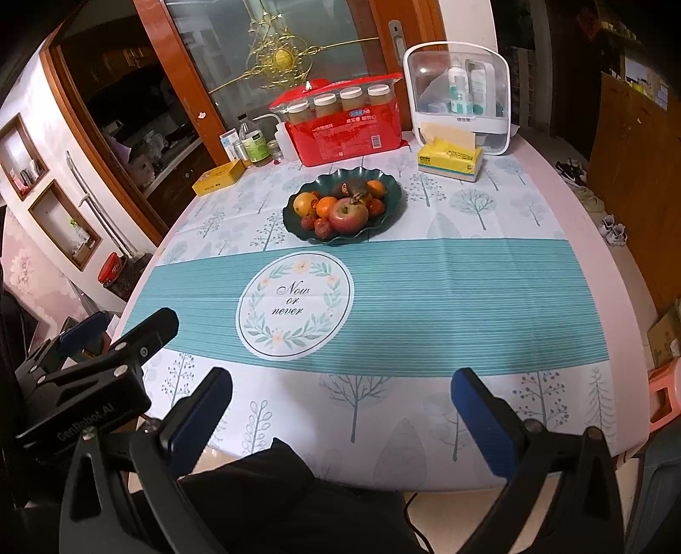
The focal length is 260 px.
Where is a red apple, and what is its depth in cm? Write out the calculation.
Pixel: (349, 215)
Opposite edges: (328, 216), (368, 216)
Size in pixels = 368 - 328 = 40 px
True size ≈ 6.7 cm
Distance from the camera = focal length * true size / size in pixels = 260 * 6.7 / 40 = 43.5 cm
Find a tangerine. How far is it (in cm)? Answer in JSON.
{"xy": [326, 207], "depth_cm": 46.4}
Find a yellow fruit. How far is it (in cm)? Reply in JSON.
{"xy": [304, 203], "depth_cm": 47.7}
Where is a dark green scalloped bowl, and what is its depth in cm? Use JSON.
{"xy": [394, 196], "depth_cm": 47.0}
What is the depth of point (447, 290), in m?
0.346
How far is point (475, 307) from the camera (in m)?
0.320
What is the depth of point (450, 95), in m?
0.447
